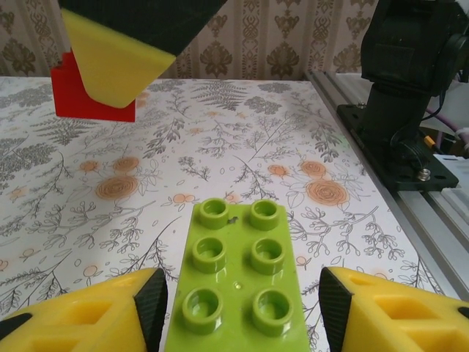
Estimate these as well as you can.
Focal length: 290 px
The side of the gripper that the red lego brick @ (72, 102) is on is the left.
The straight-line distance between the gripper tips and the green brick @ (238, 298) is 1.8 cm.
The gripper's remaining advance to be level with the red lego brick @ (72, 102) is 4.8 cm.
